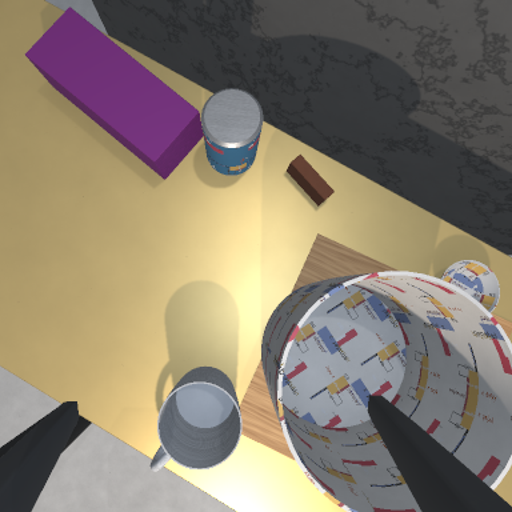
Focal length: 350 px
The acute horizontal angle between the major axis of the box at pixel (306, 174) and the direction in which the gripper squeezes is 50°.
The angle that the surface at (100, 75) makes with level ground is 0°.
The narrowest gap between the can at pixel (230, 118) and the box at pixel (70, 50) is 1 cm.
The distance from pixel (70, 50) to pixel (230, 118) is 24 cm.
